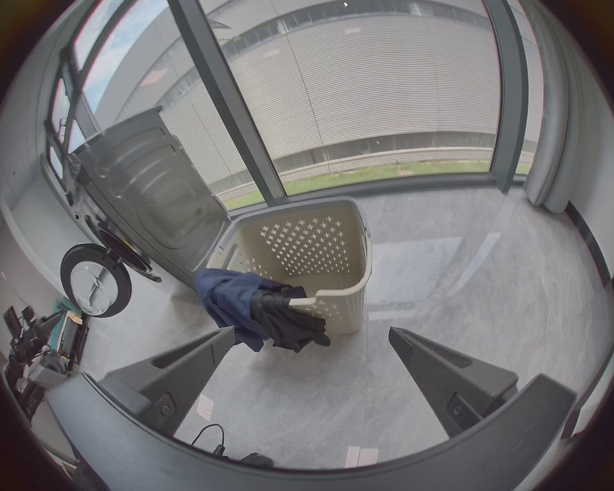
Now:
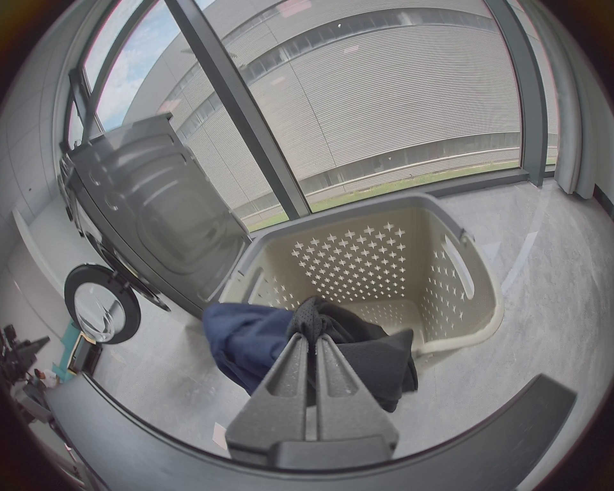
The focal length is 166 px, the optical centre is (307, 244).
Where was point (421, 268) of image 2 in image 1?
[356, 251]
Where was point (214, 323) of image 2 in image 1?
[203, 281]
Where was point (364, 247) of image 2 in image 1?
[313, 232]
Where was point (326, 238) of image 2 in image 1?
[284, 224]
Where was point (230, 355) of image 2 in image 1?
[214, 300]
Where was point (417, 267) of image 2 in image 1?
[354, 250]
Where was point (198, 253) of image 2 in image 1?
[186, 231]
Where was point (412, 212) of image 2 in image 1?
[345, 210]
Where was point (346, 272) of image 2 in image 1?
[302, 250]
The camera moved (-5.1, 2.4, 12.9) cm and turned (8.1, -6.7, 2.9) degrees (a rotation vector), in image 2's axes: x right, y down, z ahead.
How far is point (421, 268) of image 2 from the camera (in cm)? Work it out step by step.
In image 1: (356, 251)
Lens distortion: too large to triangulate
Estimated depth ≈ 32.4 cm
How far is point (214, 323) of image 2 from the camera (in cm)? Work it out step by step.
In image 1: (203, 281)
Lens distortion: too large to triangulate
Estimated depth ≈ 20.7 cm
